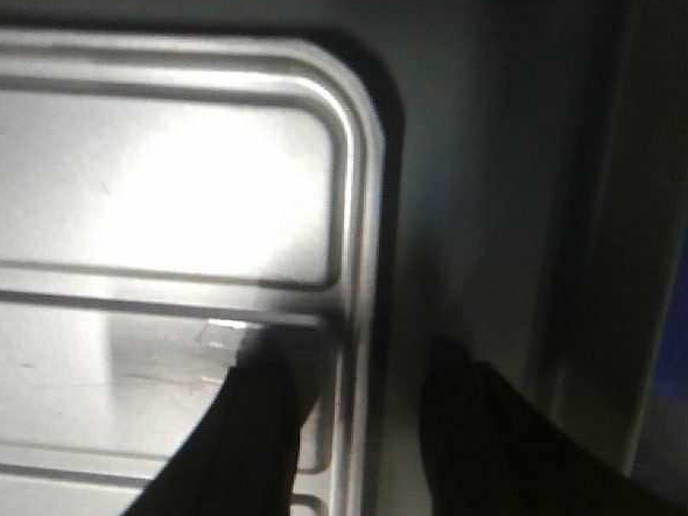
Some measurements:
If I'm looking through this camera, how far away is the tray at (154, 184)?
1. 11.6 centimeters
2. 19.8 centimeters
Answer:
1
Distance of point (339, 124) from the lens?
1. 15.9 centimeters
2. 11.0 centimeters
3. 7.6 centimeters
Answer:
2
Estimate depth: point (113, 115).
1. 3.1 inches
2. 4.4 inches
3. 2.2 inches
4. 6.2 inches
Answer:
2
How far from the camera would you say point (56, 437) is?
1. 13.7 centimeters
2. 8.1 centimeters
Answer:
1
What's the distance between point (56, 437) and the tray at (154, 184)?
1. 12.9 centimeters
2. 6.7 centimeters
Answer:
2
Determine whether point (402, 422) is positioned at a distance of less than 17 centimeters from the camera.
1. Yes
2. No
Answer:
1
